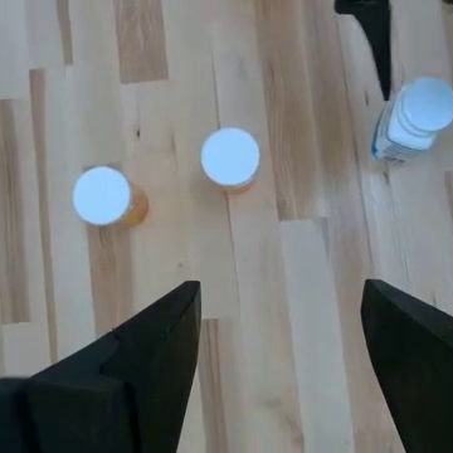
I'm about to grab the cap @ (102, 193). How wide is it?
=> 4.4 cm
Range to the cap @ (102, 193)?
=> 31.3 cm
